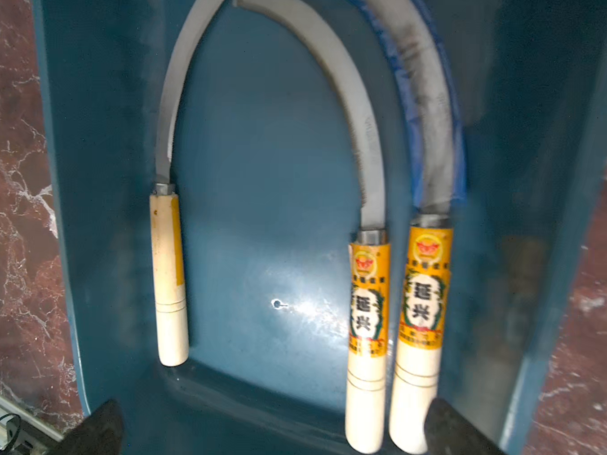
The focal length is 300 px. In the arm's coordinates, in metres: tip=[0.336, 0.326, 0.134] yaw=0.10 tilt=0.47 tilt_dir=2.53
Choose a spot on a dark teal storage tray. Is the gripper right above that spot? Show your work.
Dark teal storage tray: at (235, 435)
Spot straight below the gripper: (335, 296)
Gap right in the picture: about -0.068 m
Gap up in the picture: about -0.108 m
Picture right, in the arm's axes = (cos(yaw), sin(yaw)) = (cos(0.10), sin(0.10)) = (0.995, 0.100)
Picture up, in the arm's axes = (-sin(yaw), cos(yaw)) = (-0.100, 0.995)
Move = gap right * picture right + gap up * picture up = -0.068 * (0.995, 0.100) + (-0.108) * (-0.100, 0.995) = (-0.057, -0.114) m
Goal = tip + move = (0.336, 0.326) + (-0.057, -0.114) = (0.279, 0.212) m
Distance to move = sqrt((-0.057)^2 + (-0.114)^2) = 0.127 m
Lined up (within 0.02 m)? 0.127 >= 0.02, so no
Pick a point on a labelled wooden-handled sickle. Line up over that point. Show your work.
Labelled wooden-handled sickle: at (271, 2)
Spot straight below the gripper: (335, 296)
Gap right in the picture: about -0.042 m
Gap up in the picture: about 0.165 m
Picture right, in the arm's axes = (cos(yaw), sin(yaw)) = (cos(0.10), sin(0.10)) = (0.995, 0.100)
Picture up, in the arm's axes = (-sin(yaw), cos(yaw)) = (-0.100, 0.995)
Move = gap right * picture right + gap up * picture up = -0.042 * (0.995, 0.100) + 0.165 * (-0.100, 0.995) = (-0.058, 0.160) m
Goal = tip + move = (0.336, 0.326) + (-0.058, 0.160) = (0.278, 0.486) m
Distance to move = sqrt((-0.058)^2 + 0.160^2) = 0.170 m
Lined up already (within 0.02 m)? 0.170 >= 0.02, so no
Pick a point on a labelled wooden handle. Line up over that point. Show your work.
Labelled wooden handle: at (169, 284)
Spot straight below the gripper: (335, 296)
Gap right in the picture: about -0.122 m
Gap up in the picture: about -0.003 m
Picture right, in the arm's axes = (cos(yaw), sin(yaw)) = (cos(0.10), sin(0.10)) = (0.995, 0.100)
Picture up, in the arm's axes = (-sin(yaw), cos(yaw)) = (-0.100, 0.995)
Move = gap right * picture right + gap up * picture up = -0.122 * (0.995, 0.100) + (-0.003) * (-0.100, 0.995) = (-0.121, -0.015) m
Goal = tip + move = (0.336, 0.326) + (-0.121, -0.015) = (0.215, 0.311) m
Distance to move = sqrt((-0.121)^2 + (-0.015)^2) = 0.122 m
Lined up already (within 0.02 m)? 0.122 >= 0.02, so no
